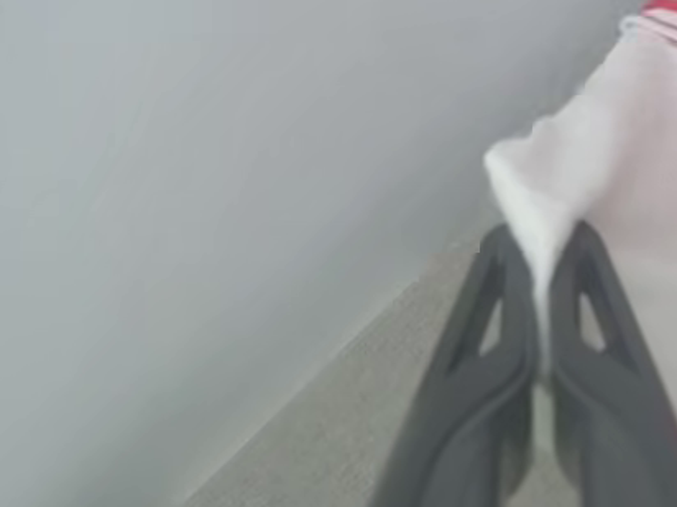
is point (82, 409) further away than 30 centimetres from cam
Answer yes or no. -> Yes
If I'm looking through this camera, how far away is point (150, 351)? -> Approx. 57.1 centimetres
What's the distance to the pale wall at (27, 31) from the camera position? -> Approx. 42.1 centimetres
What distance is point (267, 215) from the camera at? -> Approx. 53.6 centimetres
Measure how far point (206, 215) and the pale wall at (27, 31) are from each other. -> Approx. 14.4 centimetres
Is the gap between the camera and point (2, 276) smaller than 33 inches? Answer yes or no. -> Yes
